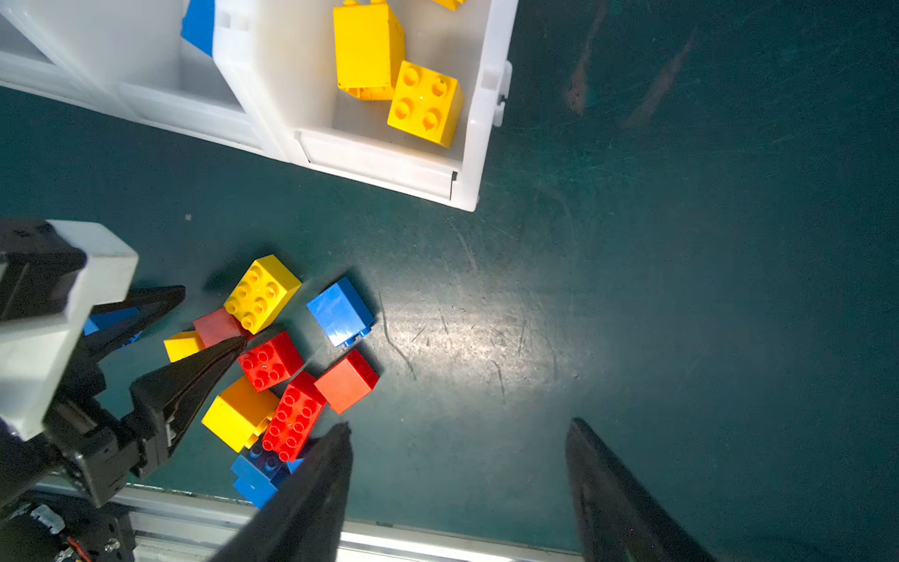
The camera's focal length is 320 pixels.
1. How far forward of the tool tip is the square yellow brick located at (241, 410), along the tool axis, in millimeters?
Around 113 mm to go.
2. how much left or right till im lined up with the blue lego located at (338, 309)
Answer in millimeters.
82 mm left or so.
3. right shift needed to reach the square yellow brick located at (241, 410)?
no
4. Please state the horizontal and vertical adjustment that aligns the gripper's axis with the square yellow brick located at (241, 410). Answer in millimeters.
It's 164 mm left and 115 mm down.
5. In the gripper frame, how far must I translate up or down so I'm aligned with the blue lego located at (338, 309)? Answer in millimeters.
The gripper should go 39 mm down.
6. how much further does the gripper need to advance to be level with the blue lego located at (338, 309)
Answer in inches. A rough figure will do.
Estimated 5 in.
